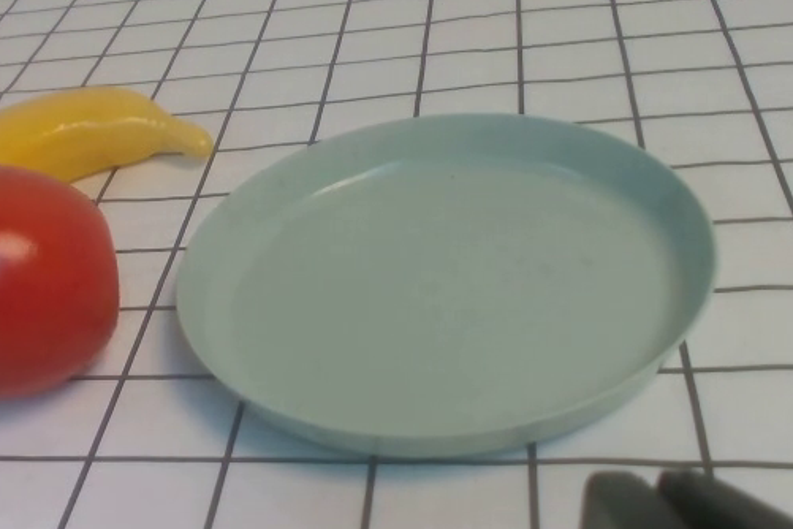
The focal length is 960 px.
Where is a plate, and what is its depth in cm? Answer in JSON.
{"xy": [453, 284], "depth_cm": 36.2}
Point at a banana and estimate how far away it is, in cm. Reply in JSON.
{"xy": [73, 133], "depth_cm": 44.4}
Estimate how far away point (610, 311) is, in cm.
33.3
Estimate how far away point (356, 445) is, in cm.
29.6
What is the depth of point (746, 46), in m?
0.460
